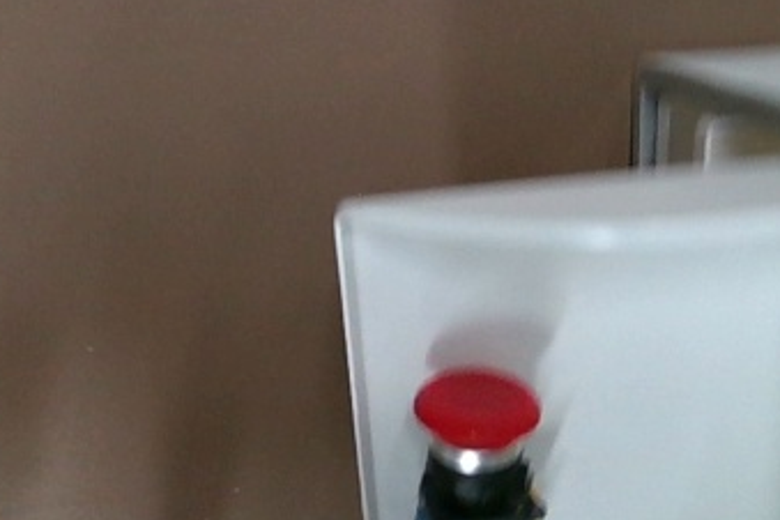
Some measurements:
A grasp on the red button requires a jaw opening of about 3.4 cm.
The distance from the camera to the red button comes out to 24.1 cm.
